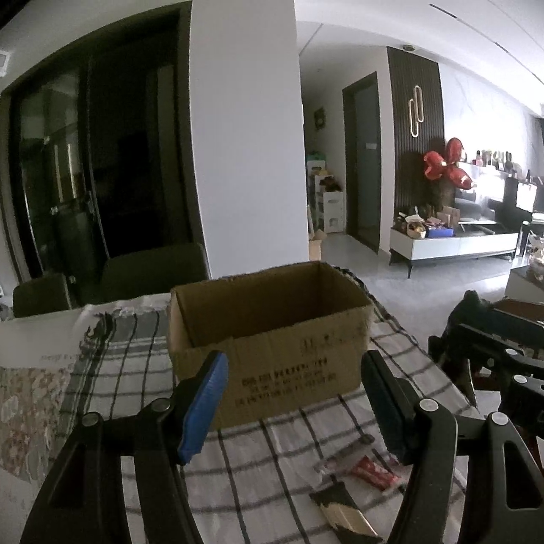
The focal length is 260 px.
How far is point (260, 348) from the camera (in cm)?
25.5
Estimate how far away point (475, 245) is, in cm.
229.2
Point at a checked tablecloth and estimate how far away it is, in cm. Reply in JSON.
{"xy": [128, 373], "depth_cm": 39.1}
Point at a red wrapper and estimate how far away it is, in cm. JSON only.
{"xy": [374, 470], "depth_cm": 22.4}
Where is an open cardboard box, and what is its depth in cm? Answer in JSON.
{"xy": [270, 335], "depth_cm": 25.3}
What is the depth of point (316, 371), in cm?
30.1
